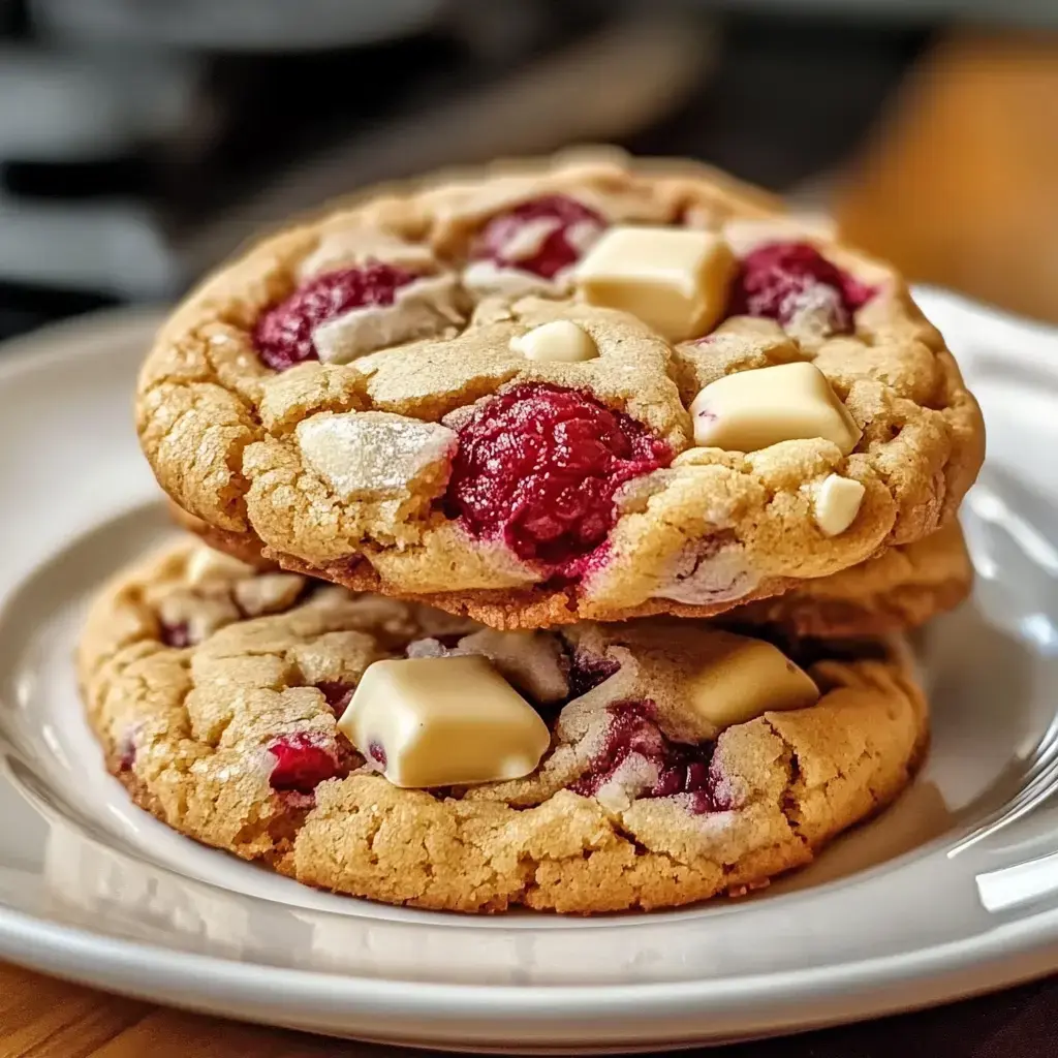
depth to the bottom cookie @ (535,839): 8 inches
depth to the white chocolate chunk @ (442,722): 8 inches
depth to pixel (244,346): 9 inches
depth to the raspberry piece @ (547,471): 8 inches
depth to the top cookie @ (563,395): 8 inches
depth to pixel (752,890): 8 inches
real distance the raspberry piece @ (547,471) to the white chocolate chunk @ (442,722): 1 inch
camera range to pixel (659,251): 9 inches
